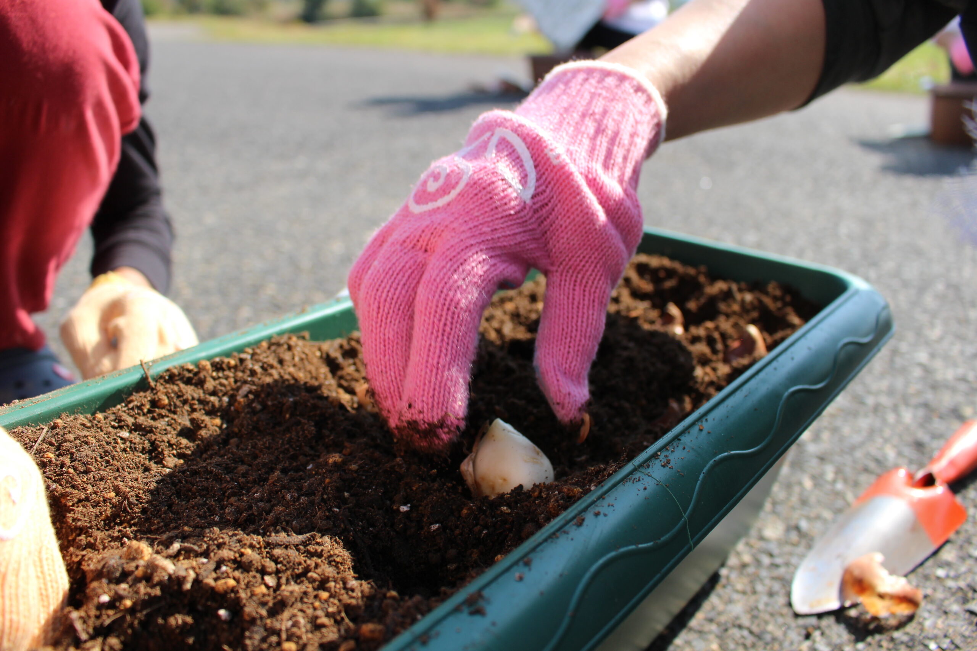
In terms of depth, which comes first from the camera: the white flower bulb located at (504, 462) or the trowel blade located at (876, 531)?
the white flower bulb
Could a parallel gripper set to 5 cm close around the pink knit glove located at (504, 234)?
nope
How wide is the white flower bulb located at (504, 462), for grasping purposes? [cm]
about 3.4 cm
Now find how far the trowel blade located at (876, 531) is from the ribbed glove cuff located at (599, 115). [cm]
about 30.1 cm
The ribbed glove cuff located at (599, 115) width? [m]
about 0.070 m
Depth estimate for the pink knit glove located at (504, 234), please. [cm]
about 40.7 cm
